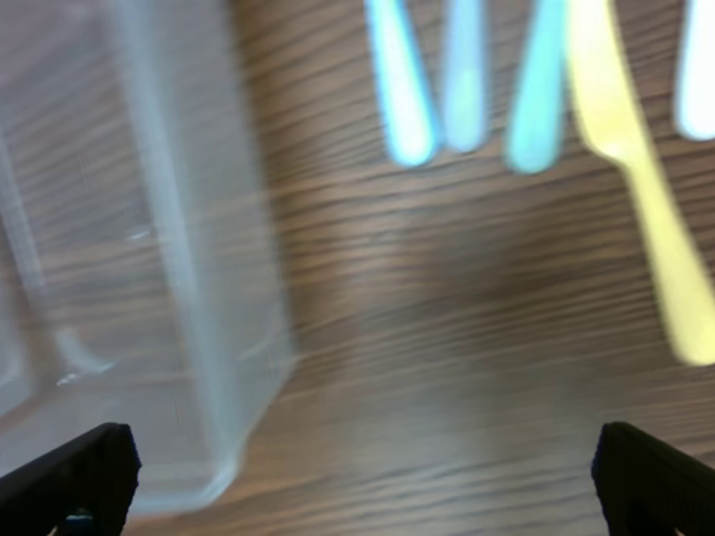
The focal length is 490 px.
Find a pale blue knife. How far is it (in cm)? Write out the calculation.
Location: (534, 128)
Edge pixels: (517, 85), (563, 88)
Span in pixels = sqrt((563 - 517)**2 + (88 - 85)**2) = 46 px
Actual span ~ 1.9 cm
Distance from the camera = focal length * actual span / span in pixels = 490 * 1.9 / 46 = 20.2 cm
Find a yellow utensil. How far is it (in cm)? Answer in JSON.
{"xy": [609, 119], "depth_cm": 20.2}
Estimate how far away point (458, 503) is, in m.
0.258
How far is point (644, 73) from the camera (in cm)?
19.7
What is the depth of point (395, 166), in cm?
22.9
